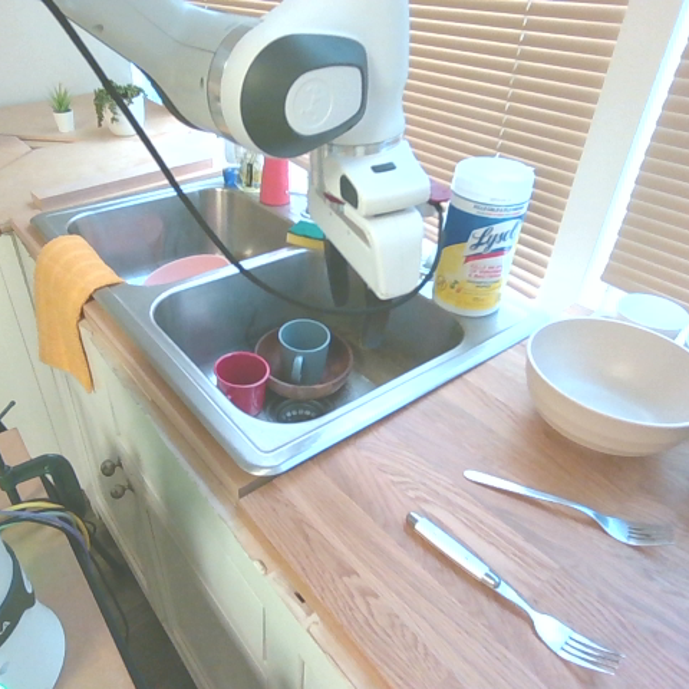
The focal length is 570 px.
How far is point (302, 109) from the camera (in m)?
0.402
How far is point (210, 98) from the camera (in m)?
0.430
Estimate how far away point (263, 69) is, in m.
0.385
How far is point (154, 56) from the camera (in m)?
0.450
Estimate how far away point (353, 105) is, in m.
0.422
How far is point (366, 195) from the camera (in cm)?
45.8
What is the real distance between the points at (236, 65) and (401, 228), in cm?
18.3
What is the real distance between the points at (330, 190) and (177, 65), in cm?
16.2
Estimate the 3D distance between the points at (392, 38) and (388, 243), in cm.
15.4
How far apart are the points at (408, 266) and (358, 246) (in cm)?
6.1
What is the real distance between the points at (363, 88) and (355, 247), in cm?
15.4
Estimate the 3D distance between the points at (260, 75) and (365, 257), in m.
0.195
